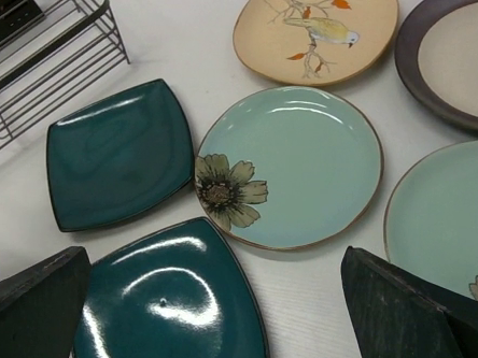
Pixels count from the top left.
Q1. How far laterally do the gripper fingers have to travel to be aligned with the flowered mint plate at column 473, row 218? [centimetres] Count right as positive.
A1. 23.6

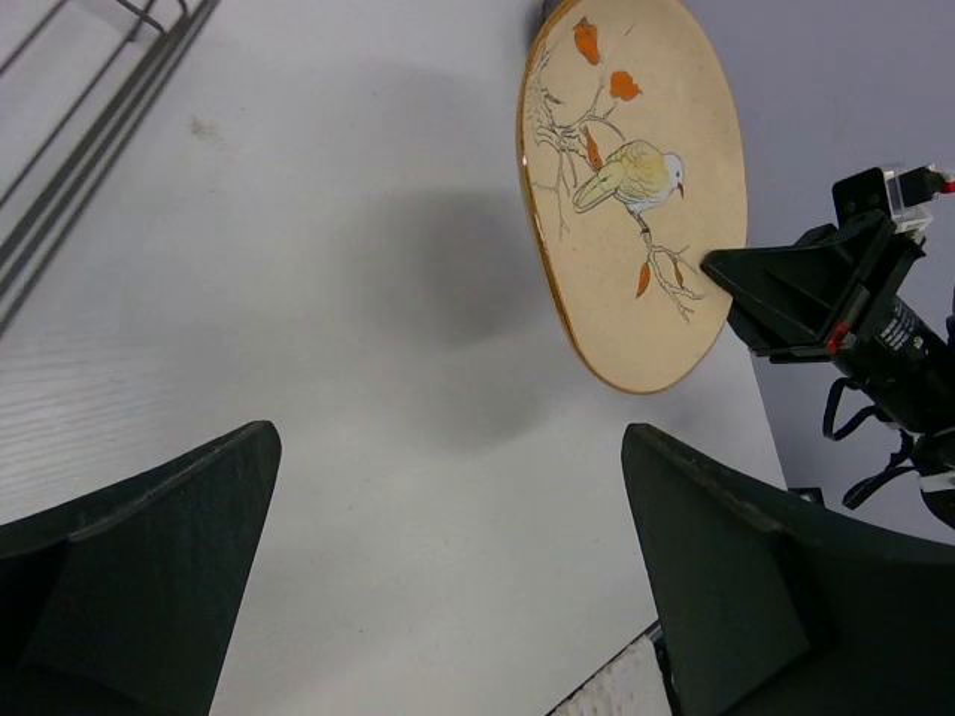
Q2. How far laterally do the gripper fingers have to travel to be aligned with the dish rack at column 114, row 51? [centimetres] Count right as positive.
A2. -19.5

